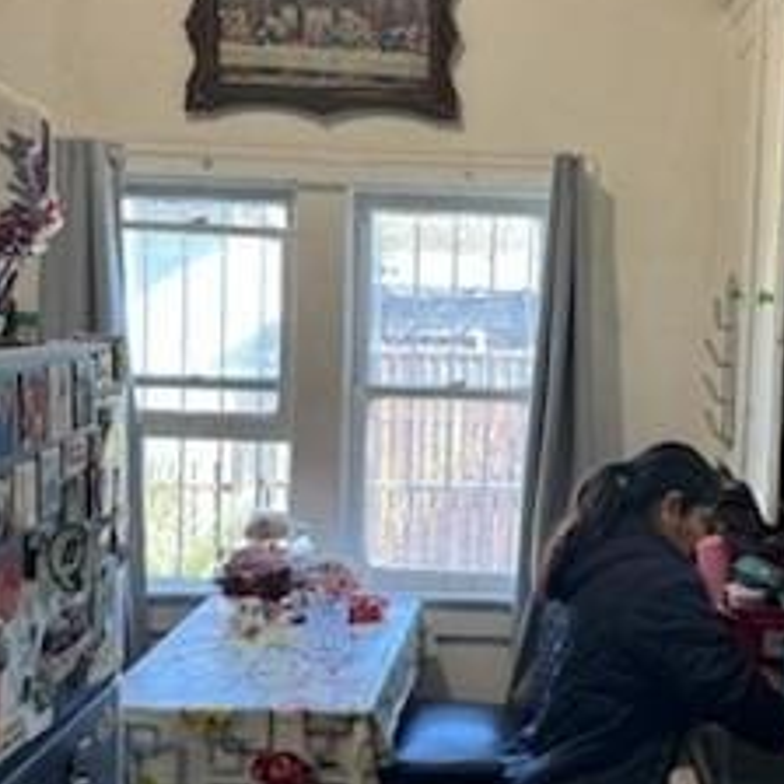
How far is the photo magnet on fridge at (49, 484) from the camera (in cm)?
169.4
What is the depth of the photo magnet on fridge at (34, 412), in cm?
164.9
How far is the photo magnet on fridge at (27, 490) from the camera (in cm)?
161.8
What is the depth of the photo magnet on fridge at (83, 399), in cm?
182.8
